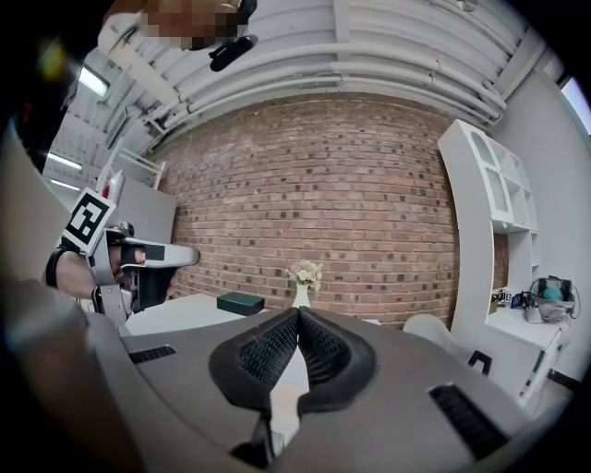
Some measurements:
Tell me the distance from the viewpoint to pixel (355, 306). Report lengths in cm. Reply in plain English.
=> Pixel (355, 306) sits about 73.2 centimetres away.
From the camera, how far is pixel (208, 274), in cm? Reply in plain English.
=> Looks like 94.4 centimetres.
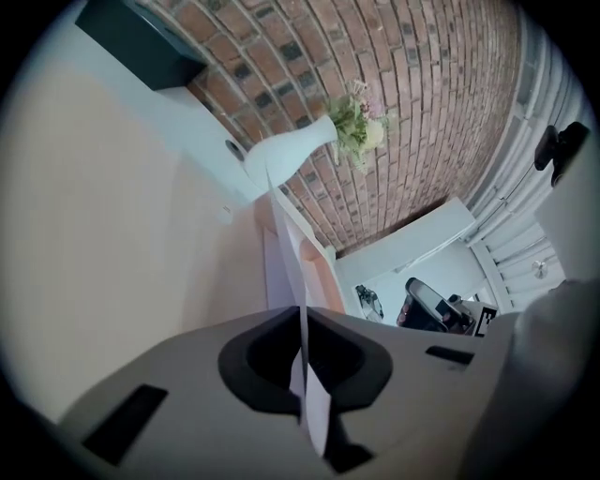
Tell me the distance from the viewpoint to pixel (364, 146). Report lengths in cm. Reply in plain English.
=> Pixel (364, 146) sits about 25.4 centimetres away.
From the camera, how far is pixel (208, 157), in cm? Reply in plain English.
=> Looks like 18.6 centimetres.
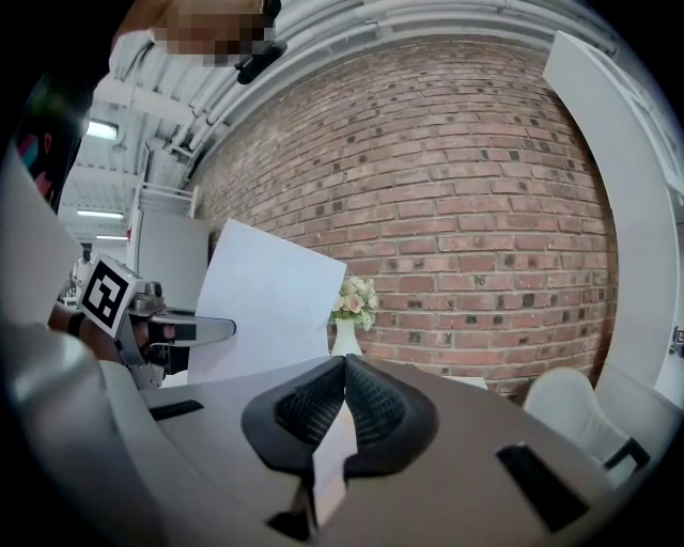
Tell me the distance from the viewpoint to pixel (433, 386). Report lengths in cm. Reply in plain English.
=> Pixel (433, 386) sits about 6.2 centimetres away.
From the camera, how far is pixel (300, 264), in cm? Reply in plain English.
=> Looks like 25.4 centimetres.
